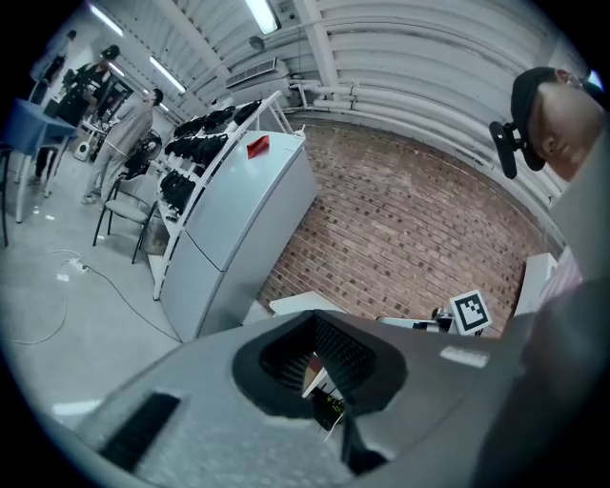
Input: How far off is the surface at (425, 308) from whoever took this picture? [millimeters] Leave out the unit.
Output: 818
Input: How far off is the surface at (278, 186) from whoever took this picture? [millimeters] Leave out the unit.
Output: 747
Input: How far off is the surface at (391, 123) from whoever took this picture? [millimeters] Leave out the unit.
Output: 1071
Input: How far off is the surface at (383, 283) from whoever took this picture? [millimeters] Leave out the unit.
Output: 962
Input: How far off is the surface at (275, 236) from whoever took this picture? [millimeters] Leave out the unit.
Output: 984
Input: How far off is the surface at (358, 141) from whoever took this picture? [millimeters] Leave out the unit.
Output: 1305
